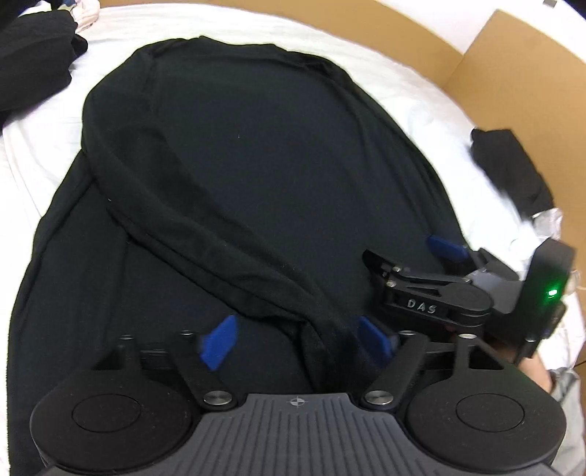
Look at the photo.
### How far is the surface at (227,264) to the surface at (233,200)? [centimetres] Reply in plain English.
Straight-line distance, the surface at (227,264) to the surface at (233,200): 6.8 cm.

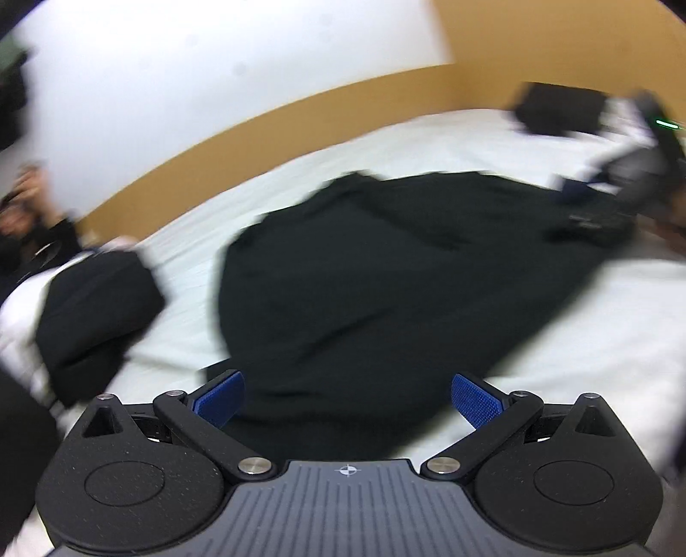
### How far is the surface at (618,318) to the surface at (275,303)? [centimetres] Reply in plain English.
Straight-line distance, the surface at (618,318) to the surface at (275,303): 30.2 cm.

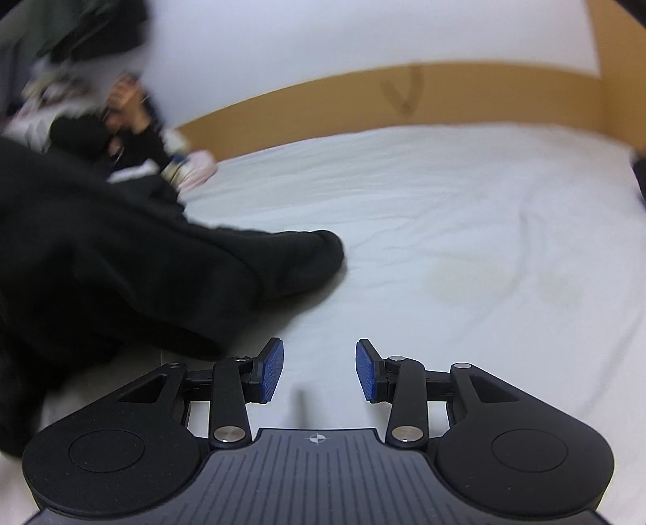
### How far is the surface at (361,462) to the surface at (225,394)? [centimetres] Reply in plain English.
Straight-line distance, the surface at (361,462) to the surface at (225,394): 4.3 cm.

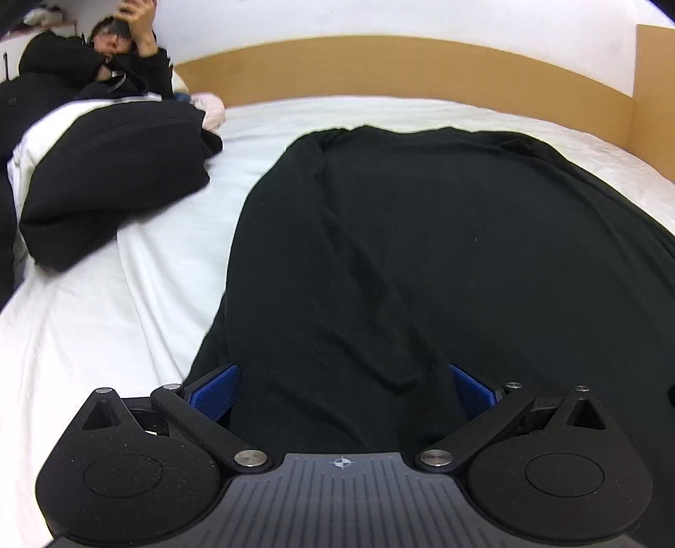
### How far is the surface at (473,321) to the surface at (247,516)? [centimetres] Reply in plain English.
Straight-line distance, the surface at (473,321) to the surface at (247,516): 15.6 cm.

